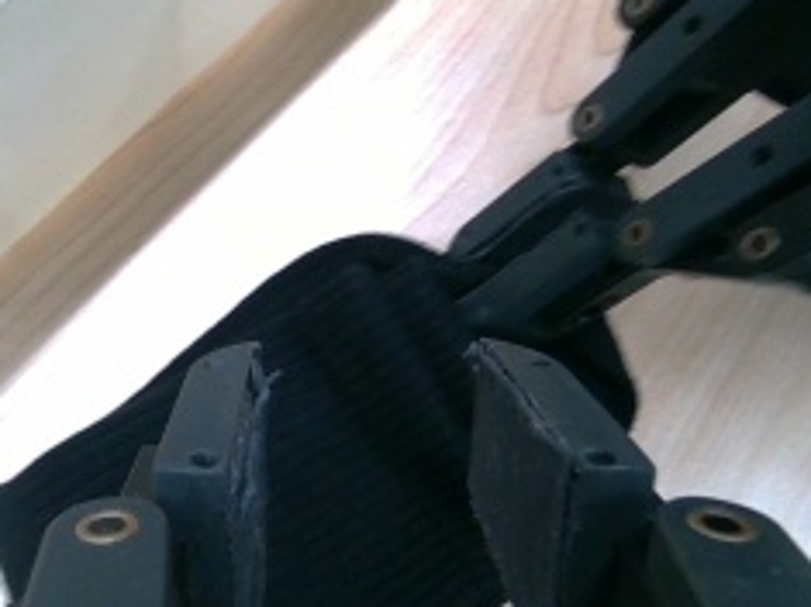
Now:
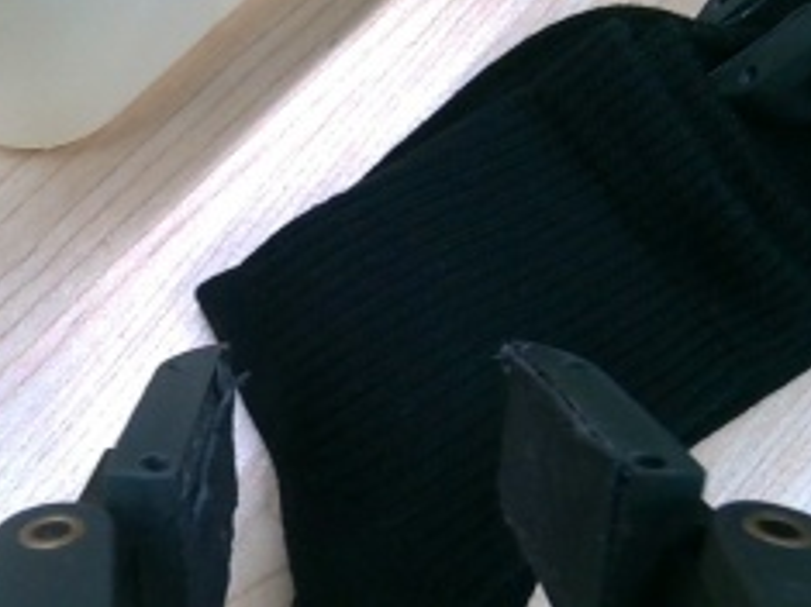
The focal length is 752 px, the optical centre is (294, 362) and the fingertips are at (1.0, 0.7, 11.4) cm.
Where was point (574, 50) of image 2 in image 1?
[327, 282]
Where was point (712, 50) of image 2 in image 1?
[453, 285]
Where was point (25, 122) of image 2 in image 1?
out of view
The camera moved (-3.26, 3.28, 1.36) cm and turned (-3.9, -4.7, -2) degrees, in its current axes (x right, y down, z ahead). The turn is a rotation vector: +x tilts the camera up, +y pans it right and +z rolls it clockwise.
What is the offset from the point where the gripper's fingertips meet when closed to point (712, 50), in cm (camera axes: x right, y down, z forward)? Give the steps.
In image 1: (453, 285)
Lens distortion: small
Corrected for the turn = (453, 285) rotated by (3.9, 4.7, 2) degrees = (524, 237)
Parallax in x = 524 − 712 = -188 px
Pixels from centre = 524 − 294 = 230 px
Depth = (focal length × move right − pixels from centre × move ahead) / parallax = (752 × (-3.26) − 230 × 1.36) / (-188) = (-2451.52 − 312.8) / (-188) = -2764.32 / (-188) = 14.7 cm
Right of the camera ≈ 8.3 cm
Down from the camera ≈ -6.2 cm
Offset = (right, down, depth) − fingertips = (8.3, -6.2, 14.7) − (1.0, 0.7, 11.4) = (7.3, -6.9, 3.3) cm
If I closed now, would that point be between the fingertips? no
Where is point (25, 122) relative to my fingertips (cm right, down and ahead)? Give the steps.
In image 1: out of view, so can't triangulate
Depth by eye ≈ 14.9 cm
Right of the camera = (x − centre x) × depth / focal length = (25 − 294) × 14.9 / 752 = -5.3 cm
Down from the camera = (y − centre y) × depth / focal length = (122 − 362) × 14.9 / 752 = -4.8 cm
Offset = (right, down, depth) − fingertips = (-5.3, -4.8, 14.9) − (1.0, 0.7, 11.4) = (-6.3, -5.5, 3.5) cm
If I closed now, would that point be between the fingertips? no
